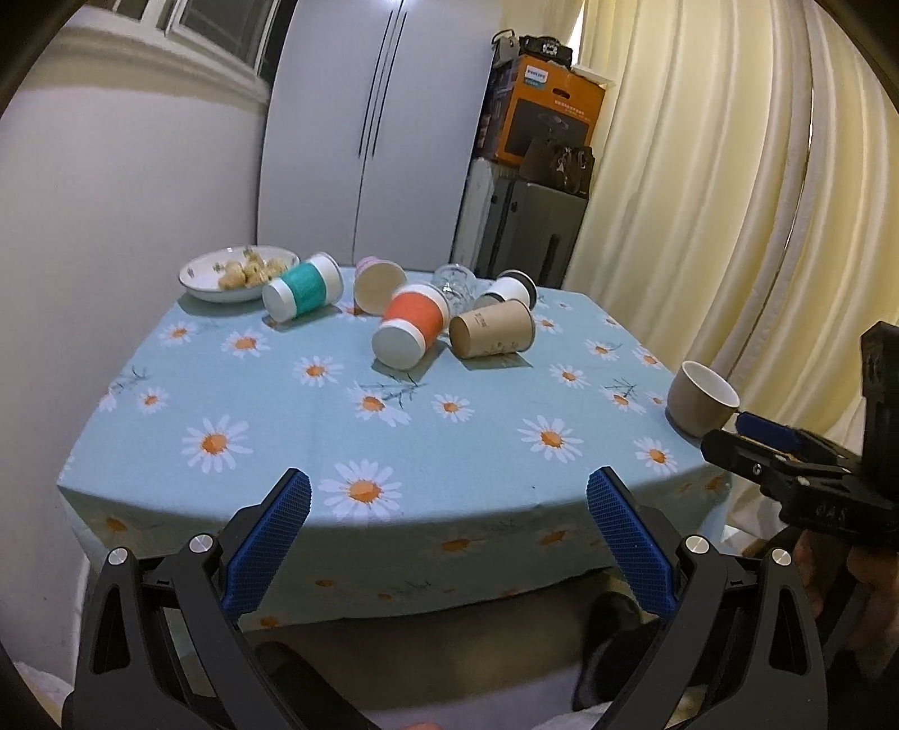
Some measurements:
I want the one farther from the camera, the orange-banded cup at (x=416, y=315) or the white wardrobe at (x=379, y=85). The white wardrobe
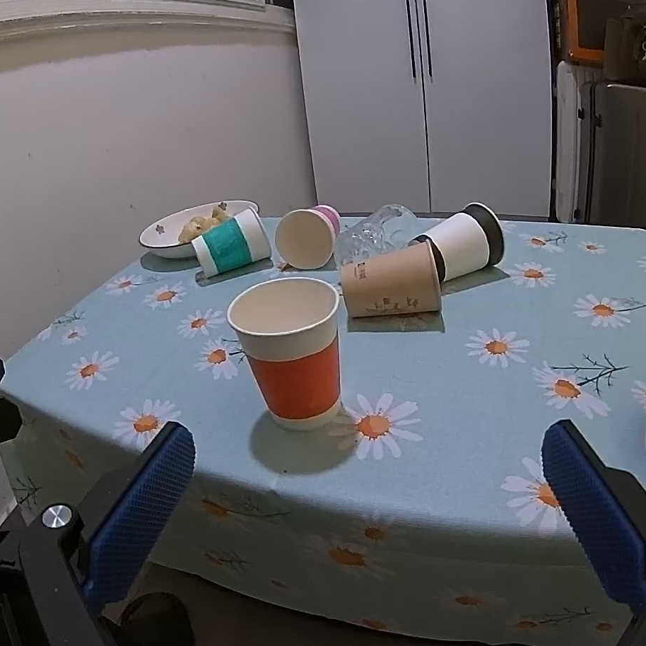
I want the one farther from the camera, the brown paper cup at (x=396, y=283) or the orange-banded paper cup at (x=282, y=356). The brown paper cup
